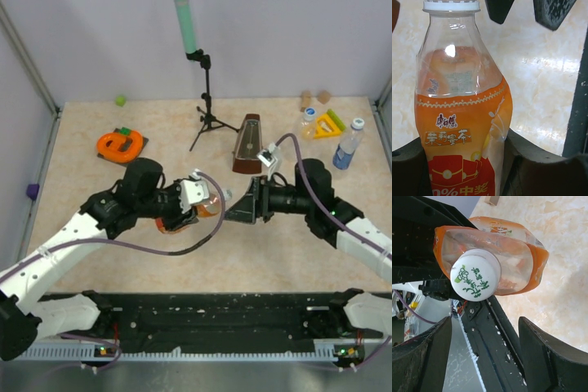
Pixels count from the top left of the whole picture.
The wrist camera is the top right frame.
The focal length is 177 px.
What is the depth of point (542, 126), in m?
0.313
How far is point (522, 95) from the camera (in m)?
0.323
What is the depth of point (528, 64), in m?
0.325
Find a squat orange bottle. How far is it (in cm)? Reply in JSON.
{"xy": [463, 122], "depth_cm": 8.3}
